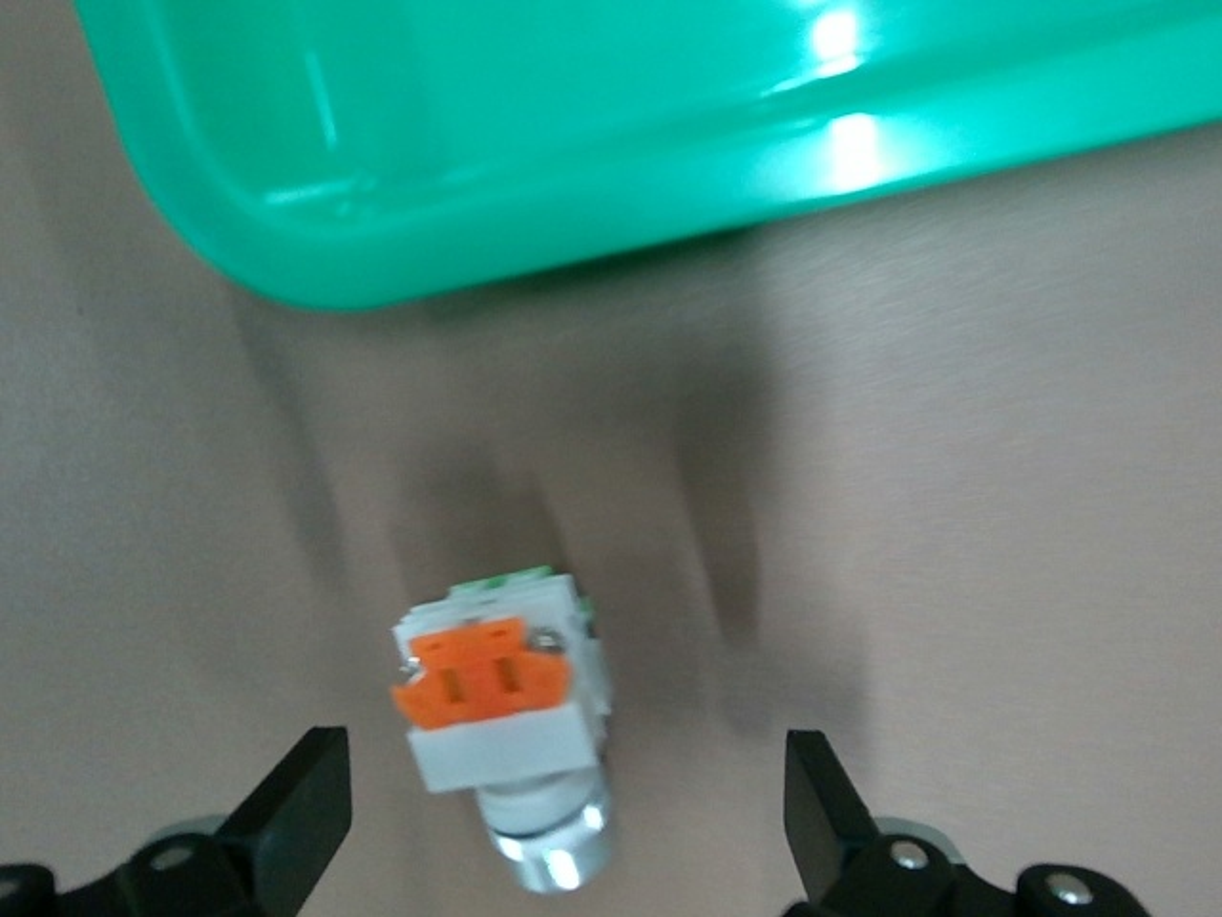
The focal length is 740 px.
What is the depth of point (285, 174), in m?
0.14
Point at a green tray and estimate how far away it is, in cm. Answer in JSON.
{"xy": [358, 153], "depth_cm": 14.3}
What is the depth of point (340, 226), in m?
0.12
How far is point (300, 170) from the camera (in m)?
0.14
